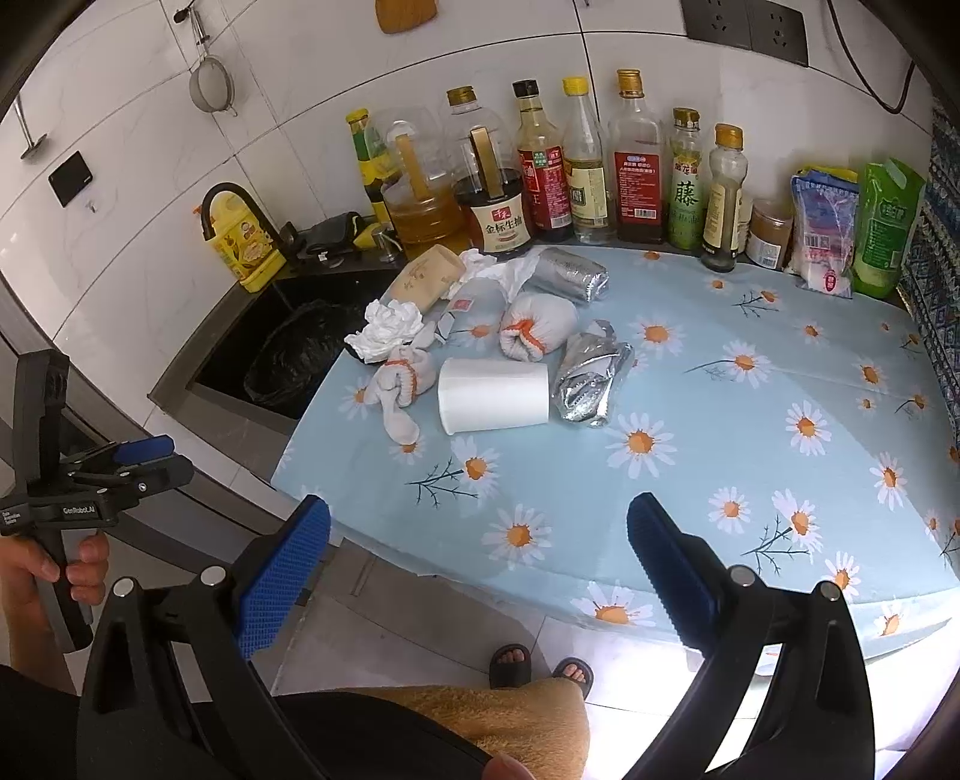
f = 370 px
Q1. How far is the silver foil packet at (x=594, y=361) from where the picture was taken?
A1. Close to 11.6 in.

Q2. How wide is the white cup from the gripper's point of view?
A2. Best guess: 2.4 in.

Q3. How far is the yellow detergent bottle at (x=241, y=242) to the silver foil packet at (x=594, y=361)?
A3. The distance is about 30.5 in.

Q4. Which one is deeper in the image, the yellow detergent bottle at (x=241, y=242) or the white cup?
A4. The yellow detergent bottle is farther.

Q5. Say the depth of the white tissue at (x=395, y=323).
A5. Somewhere near 14.8 in.

